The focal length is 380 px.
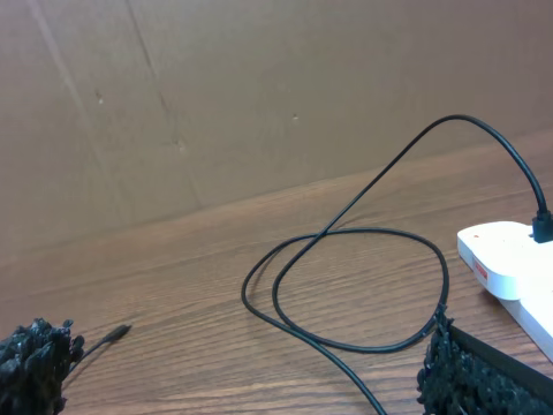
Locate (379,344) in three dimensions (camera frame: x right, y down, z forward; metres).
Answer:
(0.085, 0.113, 0.315)

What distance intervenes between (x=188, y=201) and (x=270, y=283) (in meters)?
0.290

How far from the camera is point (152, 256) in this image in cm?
54.7

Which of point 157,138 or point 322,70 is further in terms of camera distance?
point 157,138

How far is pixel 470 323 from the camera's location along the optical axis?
1.025 ft

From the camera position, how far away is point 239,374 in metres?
0.319

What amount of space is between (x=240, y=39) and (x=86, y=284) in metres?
0.420

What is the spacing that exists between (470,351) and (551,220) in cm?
25.5

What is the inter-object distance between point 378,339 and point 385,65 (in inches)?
16.06

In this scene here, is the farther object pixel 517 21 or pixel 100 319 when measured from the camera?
pixel 517 21

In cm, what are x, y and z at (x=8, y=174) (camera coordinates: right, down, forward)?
(-47.7, -5.9, 62.9)

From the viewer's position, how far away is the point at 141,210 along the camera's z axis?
659 mm

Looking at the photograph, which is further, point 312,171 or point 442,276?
point 312,171

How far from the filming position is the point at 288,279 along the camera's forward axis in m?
0.421

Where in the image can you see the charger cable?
(347,293)

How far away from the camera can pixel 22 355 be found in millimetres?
73

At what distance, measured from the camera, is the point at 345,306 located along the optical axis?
363 mm

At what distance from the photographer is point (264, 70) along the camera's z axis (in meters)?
0.561
